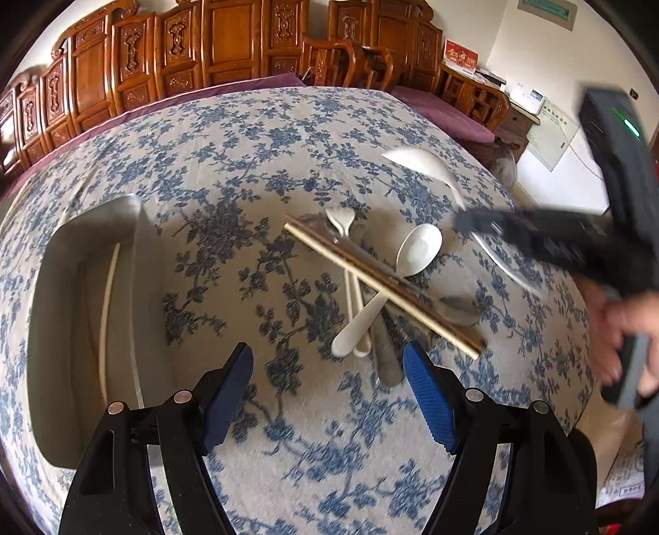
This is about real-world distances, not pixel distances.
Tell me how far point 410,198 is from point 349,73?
22.68 inches

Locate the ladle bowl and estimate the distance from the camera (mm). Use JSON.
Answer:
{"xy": [420, 165], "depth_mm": 165}

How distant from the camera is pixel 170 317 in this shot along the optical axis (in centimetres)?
16.7

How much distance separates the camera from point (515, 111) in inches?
35.11

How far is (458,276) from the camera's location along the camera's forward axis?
0.227 m

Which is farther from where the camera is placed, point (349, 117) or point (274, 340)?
point (349, 117)

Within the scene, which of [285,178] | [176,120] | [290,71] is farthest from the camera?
[290,71]

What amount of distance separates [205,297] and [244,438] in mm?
109

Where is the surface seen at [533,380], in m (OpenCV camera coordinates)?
(0.203, 0.100, 0.175)

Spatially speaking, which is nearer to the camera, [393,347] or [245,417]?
[245,417]

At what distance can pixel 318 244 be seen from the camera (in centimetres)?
19.8

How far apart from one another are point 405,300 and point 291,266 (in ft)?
0.313

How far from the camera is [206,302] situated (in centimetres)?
17.9

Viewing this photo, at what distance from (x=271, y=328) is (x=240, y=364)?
0.077 m

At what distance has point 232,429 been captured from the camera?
135mm

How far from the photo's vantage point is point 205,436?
0.202 feet

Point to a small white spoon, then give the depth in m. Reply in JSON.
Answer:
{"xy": [416, 251], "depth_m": 0.224}

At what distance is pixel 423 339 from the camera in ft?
0.616

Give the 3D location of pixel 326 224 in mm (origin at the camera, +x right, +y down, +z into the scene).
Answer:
(-2, -47, 211)
